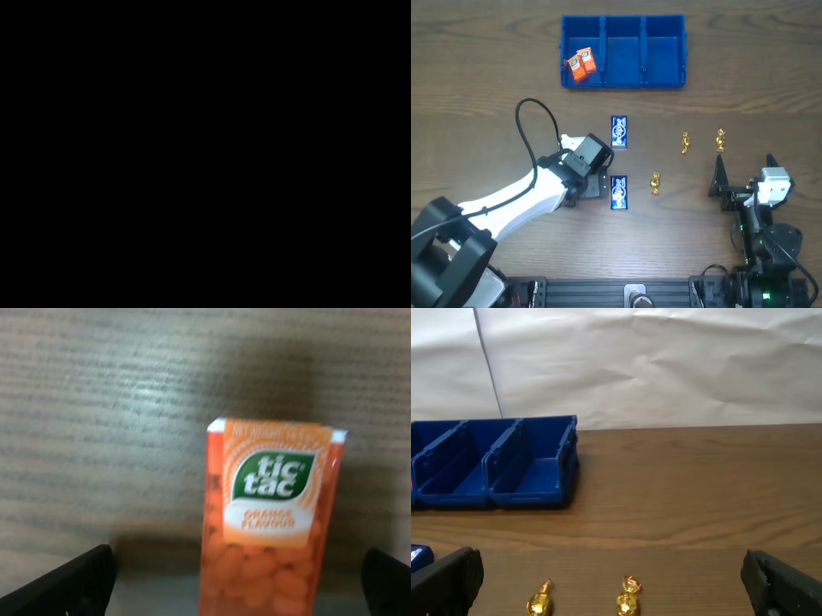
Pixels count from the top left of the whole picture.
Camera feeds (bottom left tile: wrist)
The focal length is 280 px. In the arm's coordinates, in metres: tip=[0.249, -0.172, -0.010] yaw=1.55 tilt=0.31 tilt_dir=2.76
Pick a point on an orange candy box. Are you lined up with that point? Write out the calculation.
Orange candy box: at (270, 531)
Spot straight below the gripper: (233, 565)
Error right in the image ~ 0.007 m
Error up in the image ~ 0.024 m
Image right, in the arm's axes = (cos(yaw), sin(yaw)) = (cos(1.55), sin(1.55)) = (0.021, 1.000)
Image up, in the arm's axes = (-sin(yaw), cos(yaw)) = (-1.000, 0.021)
Move = error right * image right + error up * image up = 0.007 * (0.021, 1.000) + 0.024 * (-1.000, 0.021) = (-0.024, 0.008) m
Target = tip + move = (0.249, -0.172) + (-0.024, 0.008) = (0.225, -0.164) m
Distance to move = sqrt((-0.024)**2 + 0.008**2) = 0.025 m
Lined up (within 0.02 m)? 0.025 >= 0.02, so no
